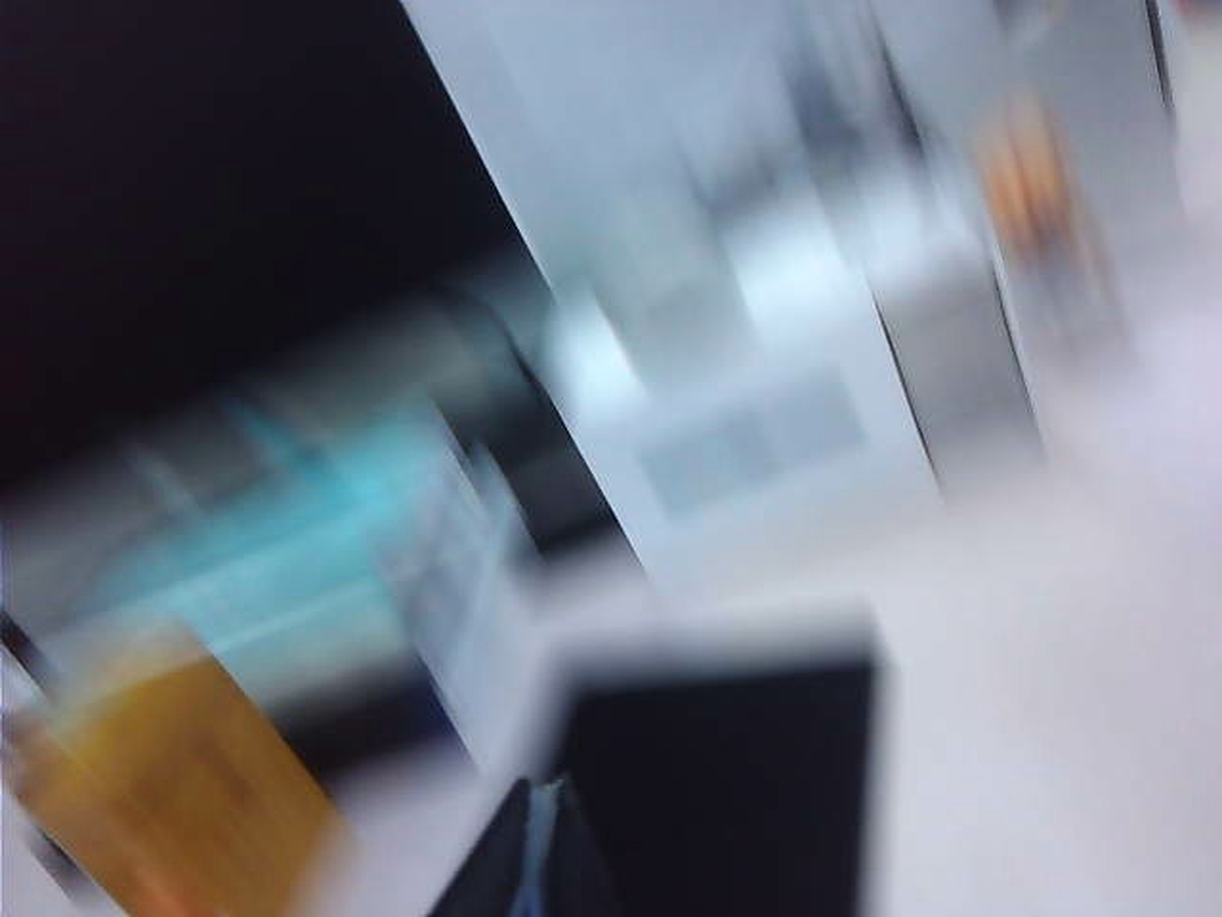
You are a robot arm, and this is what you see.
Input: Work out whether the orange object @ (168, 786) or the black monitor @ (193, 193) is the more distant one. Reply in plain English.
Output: Of the orange object @ (168, 786) and the black monitor @ (193, 193), the one with the larger depth is the black monitor.
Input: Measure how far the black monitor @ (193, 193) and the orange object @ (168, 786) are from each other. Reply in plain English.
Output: Straight-line distance, the black monitor @ (193, 193) to the orange object @ (168, 786): 11.3 inches.
